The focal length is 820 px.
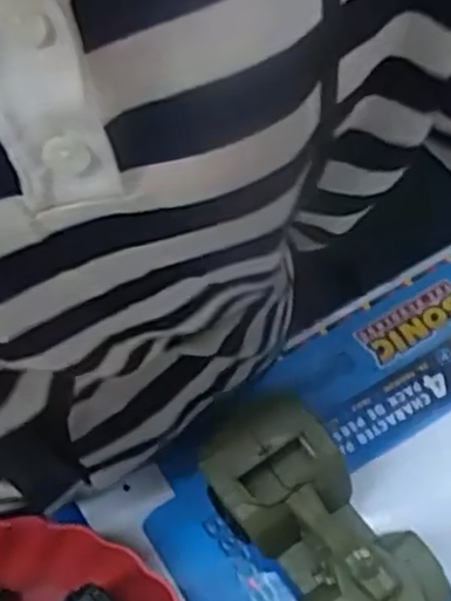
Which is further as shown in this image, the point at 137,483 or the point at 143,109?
the point at 137,483

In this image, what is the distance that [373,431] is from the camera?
0.573 m

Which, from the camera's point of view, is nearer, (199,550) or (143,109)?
(143,109)

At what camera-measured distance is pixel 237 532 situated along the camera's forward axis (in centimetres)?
53.6

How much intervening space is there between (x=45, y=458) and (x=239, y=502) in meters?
0.138

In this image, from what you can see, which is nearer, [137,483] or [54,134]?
[54,134]

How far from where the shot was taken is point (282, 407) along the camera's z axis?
1.695 feet

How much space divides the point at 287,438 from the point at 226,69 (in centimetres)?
31.0

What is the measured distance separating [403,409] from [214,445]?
0.504 ft

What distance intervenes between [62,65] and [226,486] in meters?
0.331

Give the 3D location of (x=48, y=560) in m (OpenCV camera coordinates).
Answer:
(-0.115, 0.168, 0.524)

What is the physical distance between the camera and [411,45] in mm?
298

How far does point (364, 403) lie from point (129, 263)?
0.336 m

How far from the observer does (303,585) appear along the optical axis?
49.7 cm

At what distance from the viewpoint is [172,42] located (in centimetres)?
23.0

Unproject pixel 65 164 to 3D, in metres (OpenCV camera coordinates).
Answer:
(-0.044, -0.037, 0.240)

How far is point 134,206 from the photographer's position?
258 millimetres

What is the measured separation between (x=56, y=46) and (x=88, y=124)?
2.4 centimetres

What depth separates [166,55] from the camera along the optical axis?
23.1cm

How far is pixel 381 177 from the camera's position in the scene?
369mm

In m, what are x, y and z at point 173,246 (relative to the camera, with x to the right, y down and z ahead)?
(-0.017, -0.018, 0.289)
